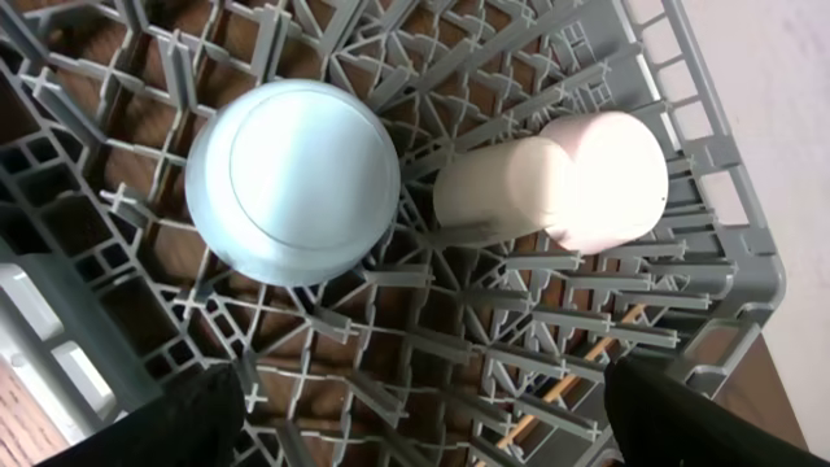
Can you estimate how wide the light blue bowl actually is? Round it. Answer: ~11 centimeters.
What distance is the light blue bowl from the camera at? Round it. Answer: ~20 centimeters.
camera to the small white cup distance pls
Round it. Answer: ~27 centimeters.
